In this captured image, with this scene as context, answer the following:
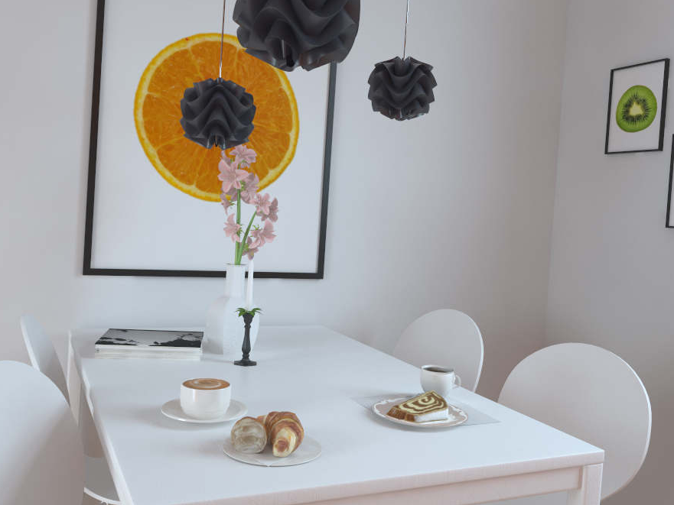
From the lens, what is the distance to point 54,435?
1337 mm

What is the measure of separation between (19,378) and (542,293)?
2144 millimetres

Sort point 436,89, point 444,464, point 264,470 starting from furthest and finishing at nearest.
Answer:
point 436,89
point 444,464
point 264,470

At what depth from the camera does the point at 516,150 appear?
8.97ft

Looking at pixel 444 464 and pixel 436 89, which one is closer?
pixel 444 464

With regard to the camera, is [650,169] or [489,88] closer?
[650,169]

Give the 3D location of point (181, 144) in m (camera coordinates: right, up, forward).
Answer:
(-0.50, 0.34, 2.15)

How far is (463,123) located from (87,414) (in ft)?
5.55

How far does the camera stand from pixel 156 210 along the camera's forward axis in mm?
2136

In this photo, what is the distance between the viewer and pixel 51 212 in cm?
201

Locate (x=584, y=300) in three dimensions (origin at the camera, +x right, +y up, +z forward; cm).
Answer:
(97, -19, 268)

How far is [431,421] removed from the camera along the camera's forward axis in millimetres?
1347

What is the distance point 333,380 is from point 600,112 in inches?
65.7

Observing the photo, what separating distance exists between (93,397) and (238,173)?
72 centimetres

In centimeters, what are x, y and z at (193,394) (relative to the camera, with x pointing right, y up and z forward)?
(-26, -26, 124)

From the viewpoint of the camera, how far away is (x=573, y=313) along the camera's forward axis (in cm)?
273

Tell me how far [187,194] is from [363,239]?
66 centimetres

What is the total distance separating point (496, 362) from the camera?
2776 millimetres

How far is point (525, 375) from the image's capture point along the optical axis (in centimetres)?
188

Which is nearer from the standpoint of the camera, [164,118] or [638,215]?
[164,118]

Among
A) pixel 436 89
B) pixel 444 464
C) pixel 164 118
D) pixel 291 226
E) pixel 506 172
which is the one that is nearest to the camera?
pixel 444 464

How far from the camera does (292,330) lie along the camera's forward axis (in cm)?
226

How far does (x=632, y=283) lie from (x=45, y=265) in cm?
200
